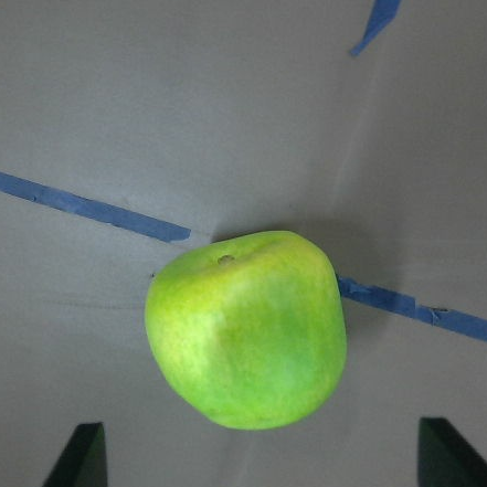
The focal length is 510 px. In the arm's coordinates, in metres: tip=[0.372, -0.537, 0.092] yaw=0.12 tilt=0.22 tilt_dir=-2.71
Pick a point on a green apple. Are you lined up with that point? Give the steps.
Green apple: pixel (246, 332)
Going straight down, the gripper lands at: (268, 394)
Error right in the image ~ -0.007 m
Error up in the image ~ 0.023 m
Image right, in the arm's axes = (cos(yaw), sin(yaw)) = (cos(0.12), sin(0.12)) = (0.993, 0.120)
Image up, in the arm's axes = (-sin(yaw), cos(yaw)) = (-0.120, 0.993)
Move = error right * image right + error up * image up = -0.007 * (0.993, 0.120) + 0.023 * (-0.120, 0.993) = (-0.010, 0.022) m
Goal = tip + move = (0.372, -0.537) + (-0.010, 0.022) = (0.362, -0.515) m
Length of the move = sqrt((-0.010)**2 + 0.022**2) = 0.024 m
Lined up (within 0.02 m)? 0.024 >= 0.02, so no
